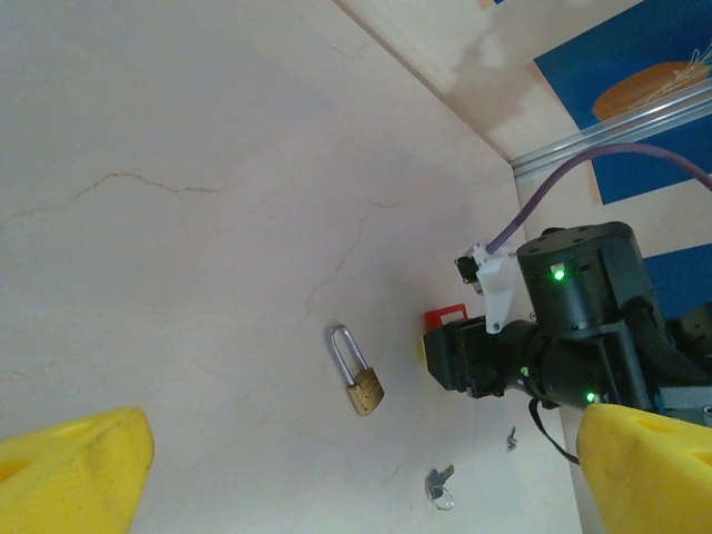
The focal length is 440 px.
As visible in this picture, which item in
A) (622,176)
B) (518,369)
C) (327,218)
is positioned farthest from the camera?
(622,176)

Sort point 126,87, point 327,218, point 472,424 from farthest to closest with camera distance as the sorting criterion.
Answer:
point 472,424
point 327,218
point 126,87

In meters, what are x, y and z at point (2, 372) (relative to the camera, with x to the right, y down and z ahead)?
(-0.150, 0.045, 0.183)

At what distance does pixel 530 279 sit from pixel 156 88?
268 mm

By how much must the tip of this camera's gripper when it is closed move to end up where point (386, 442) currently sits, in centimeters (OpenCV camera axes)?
(2.3, 11.1, 26.7)

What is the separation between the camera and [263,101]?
0.348 meters

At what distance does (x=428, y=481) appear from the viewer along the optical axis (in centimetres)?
39.0

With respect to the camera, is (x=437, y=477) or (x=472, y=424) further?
(x=472, y=424)

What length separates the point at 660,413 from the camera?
0.252 meters

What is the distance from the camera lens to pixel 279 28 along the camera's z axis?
1.275ft

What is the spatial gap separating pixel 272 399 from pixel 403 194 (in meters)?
0.284

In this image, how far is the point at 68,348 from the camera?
0.668ft

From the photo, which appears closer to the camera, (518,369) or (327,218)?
(518,369)

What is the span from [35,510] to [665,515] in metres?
0.096

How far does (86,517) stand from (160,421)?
0.549ft

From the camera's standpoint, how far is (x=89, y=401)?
205 millimetres

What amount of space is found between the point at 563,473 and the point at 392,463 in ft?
1.426

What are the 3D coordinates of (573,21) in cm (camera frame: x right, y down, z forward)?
(27.6, -31.2, 55.2)

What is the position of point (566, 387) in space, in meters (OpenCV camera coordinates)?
(0.141, 0.081, 0.291)

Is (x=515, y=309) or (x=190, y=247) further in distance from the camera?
(x=515, y=309)

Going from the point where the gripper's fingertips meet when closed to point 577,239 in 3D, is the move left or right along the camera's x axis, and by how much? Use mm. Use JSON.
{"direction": "right", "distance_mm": 136}

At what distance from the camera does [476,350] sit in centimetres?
36.3

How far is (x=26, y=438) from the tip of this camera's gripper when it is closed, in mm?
63

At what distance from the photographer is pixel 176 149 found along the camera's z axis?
0.275 meters

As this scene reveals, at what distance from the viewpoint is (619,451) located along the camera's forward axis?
0.080 m

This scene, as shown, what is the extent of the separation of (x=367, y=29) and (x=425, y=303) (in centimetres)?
33.3

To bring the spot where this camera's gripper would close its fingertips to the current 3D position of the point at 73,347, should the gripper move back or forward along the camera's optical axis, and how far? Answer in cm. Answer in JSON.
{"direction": "forward", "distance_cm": 11.2}
